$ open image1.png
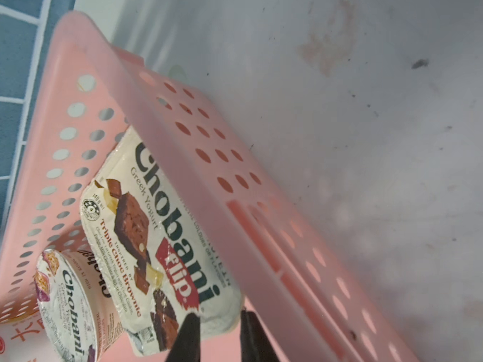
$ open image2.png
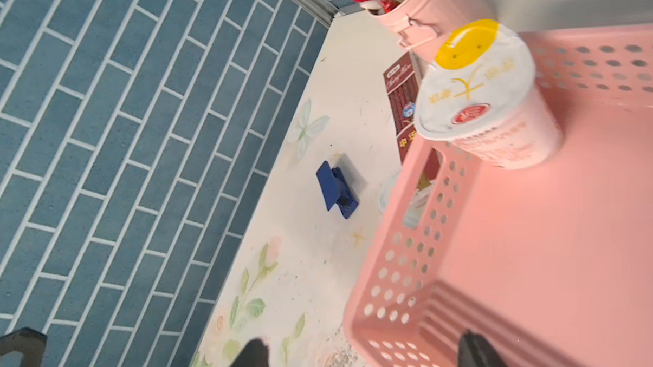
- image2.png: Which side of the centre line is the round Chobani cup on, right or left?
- Right.
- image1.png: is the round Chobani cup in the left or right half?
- Left.
